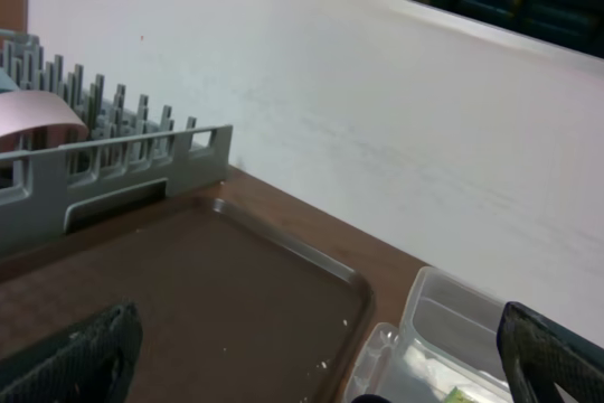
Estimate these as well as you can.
How much lateral travel brings the tool tip in line with the brown tray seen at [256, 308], in centimeters? Answer in a sentence.
The TCP must translate sideways to align with the brown tray, by 6.3 cm left.

How far ahead, along the approach direction, is the brown tray from the gripper fingers, in centimeters? Answer in a sentence.
Along where the gripper points, the separation between its tips and the brown tray is 22.9 cm.

